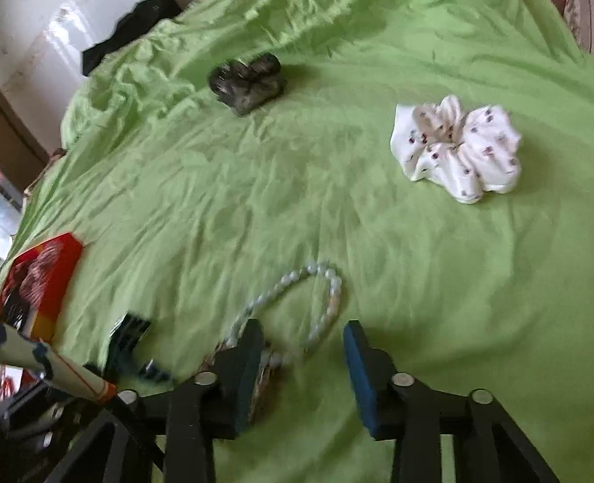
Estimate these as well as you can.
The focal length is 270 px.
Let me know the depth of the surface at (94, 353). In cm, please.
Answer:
Around 16.3 centimeters.
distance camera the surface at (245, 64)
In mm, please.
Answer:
It's roughly 274 millimeters from the lens.
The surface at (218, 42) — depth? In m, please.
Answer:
0.321 meters.
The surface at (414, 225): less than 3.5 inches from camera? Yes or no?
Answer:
no
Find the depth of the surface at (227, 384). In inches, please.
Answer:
2.9 inches, roughly.
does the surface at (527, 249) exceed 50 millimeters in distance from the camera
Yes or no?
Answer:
yes
